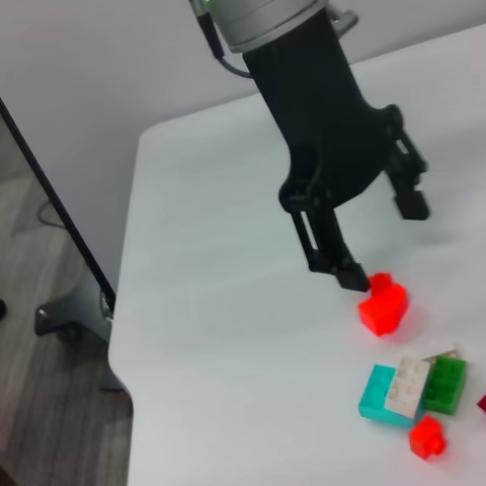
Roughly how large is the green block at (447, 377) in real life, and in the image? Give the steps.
Real span ≈ 3.2 cm
Edges: (437, 411), (453, 358)
Span in pixels = √((453 - 437)² + (411 - 358)²) = 55 px
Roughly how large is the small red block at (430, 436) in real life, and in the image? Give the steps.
Real span ≈ 2.0 cm
Edges: (414, 453), (441, 426)
Span in pixels = √((441 - 414)² + (453 - 426)²) = 38 px
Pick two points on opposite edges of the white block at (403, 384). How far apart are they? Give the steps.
Real span ≈ 1.7 cm
Edges: (392, 381), (424, 391)
Span in pixels = √((424 - 392)² + (391 - 381)²) = 34 px
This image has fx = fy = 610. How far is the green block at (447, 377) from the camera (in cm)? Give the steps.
Depth = focal length · real span / span in pixels = 610 · 3.2 / 55 = 35.5 cm
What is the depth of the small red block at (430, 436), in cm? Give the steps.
Depth = focal length · real span / span in pixels = 610 · 2.0 / 38 = 32.1 cm
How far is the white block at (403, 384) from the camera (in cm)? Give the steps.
Depth = focal length · real span / span in pixels = 610 · 1.7 / 34 = 30.5 cm
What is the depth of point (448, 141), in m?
0.528
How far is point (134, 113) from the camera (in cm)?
73.6
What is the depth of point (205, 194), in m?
0.580
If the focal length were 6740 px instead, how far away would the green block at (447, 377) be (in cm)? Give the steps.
Depth = focal length · real span / span in pixels = 6740 · 3.2 / 55 = 392.1 cm
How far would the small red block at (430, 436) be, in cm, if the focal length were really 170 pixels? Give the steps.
Depth = focal length · real span / span in pixels = 170 · 2.0 / 38 = 8.9 cm
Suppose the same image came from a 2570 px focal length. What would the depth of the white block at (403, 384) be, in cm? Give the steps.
Depth = focal length · real span / span in pixels = 2570 · 1.7 / 34 = 128.5 cm
